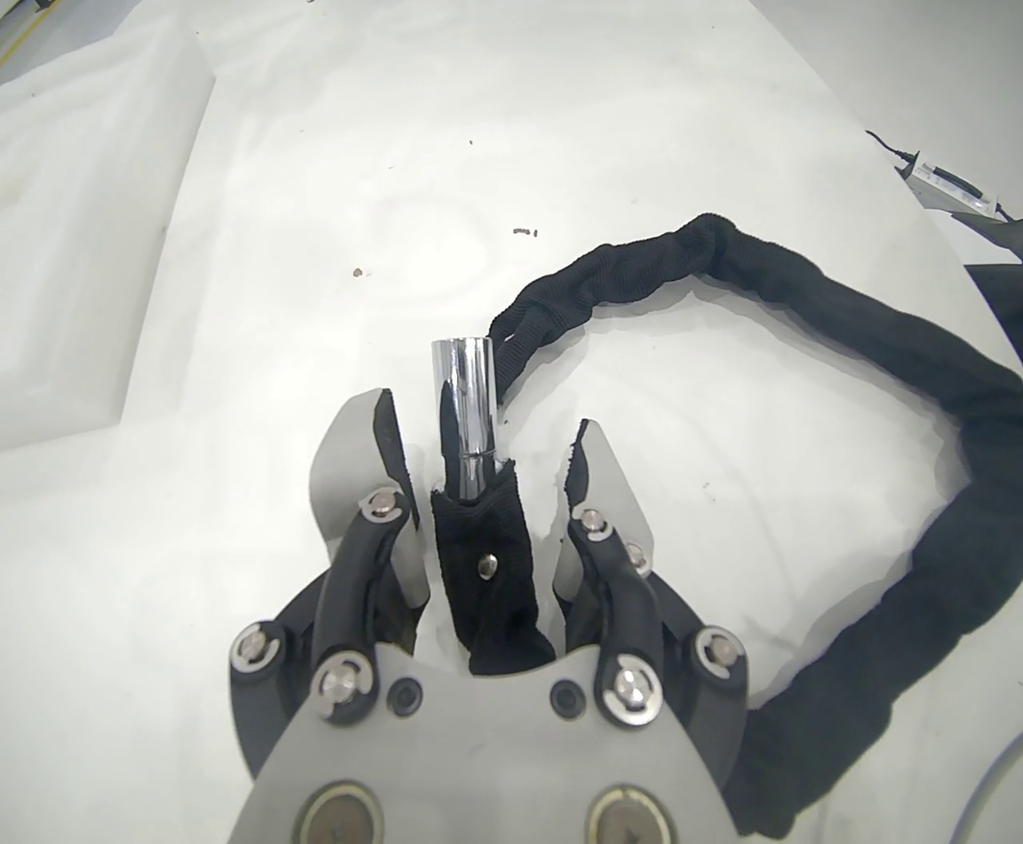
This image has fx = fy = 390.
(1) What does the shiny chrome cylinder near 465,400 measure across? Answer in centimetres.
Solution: 1.6 centimetres.
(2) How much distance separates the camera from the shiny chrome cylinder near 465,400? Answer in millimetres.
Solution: 111 millimetres.
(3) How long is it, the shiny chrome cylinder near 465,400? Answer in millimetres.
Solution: 47 millimetres.
